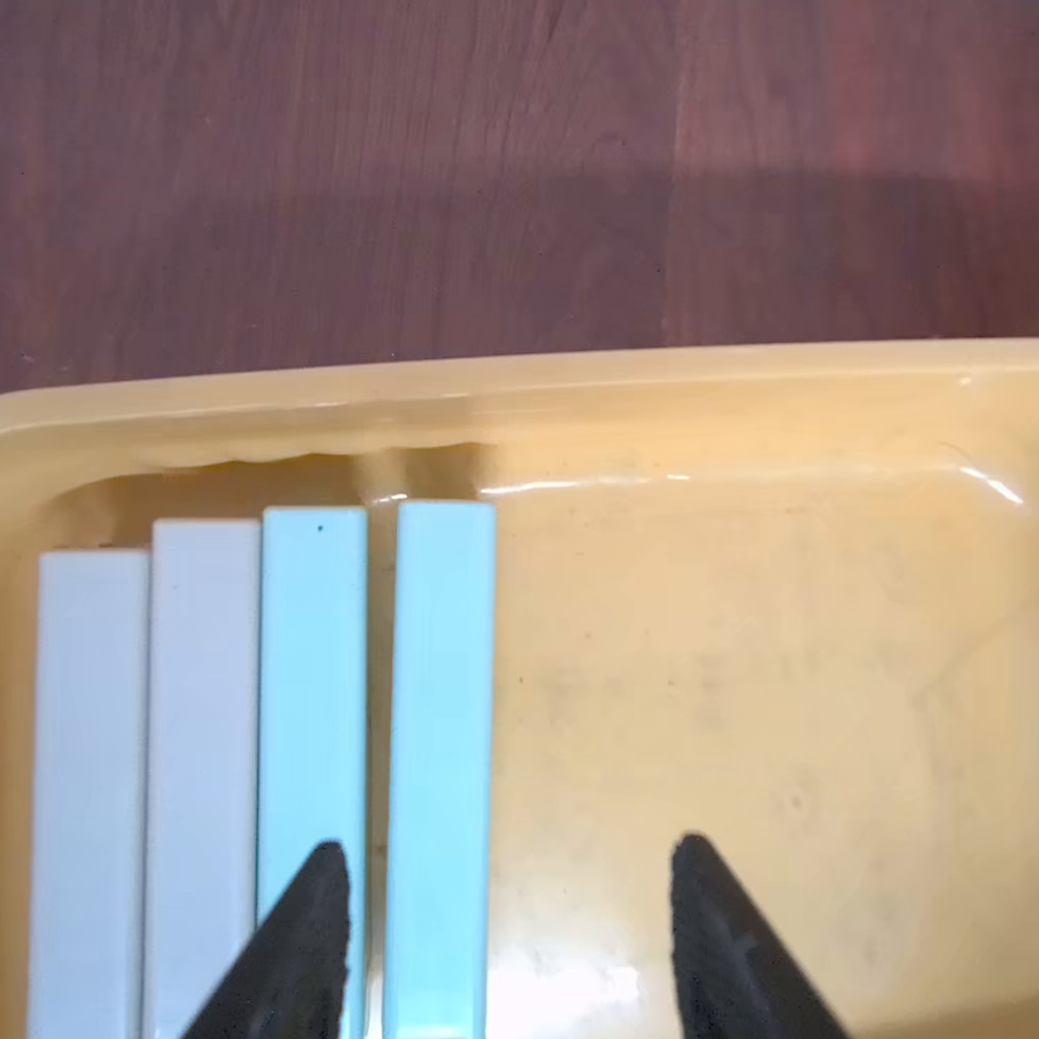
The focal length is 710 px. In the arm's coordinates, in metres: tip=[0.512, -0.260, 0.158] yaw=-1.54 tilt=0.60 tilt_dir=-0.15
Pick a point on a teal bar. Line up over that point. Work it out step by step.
Teal bar: at (445, 587)
Where the gripper would land: (483, 698)
Offset right in the picture ≈ -0.010 m
Offset up in the picture ≈ 0.026 m
Picture right, in the arm's axes = (cos(yaw), sin(yaw)) = (cos(-1.54), sin(-1.54)) = (0.031, -1.000)
Picture up, in the arm's axes = (-sin(yaw), cos(yaw)) = (1.000, 0.031)
Move = offset right × picture right + offset up × picture up = -0.010 × (0.031, -1.000) + 0.026 × (1.000, 0.031) = (0.026, 0.011) m
Target = tip + move = (0.512, -0.260) + (0.026, 0.011) = (0.538, -0.249) m
Distance to move = √(0.026² + 0.011²) = 0.028 m
Already lined up (within 0.02 m)? 0.028 ≥ 0.02, so no
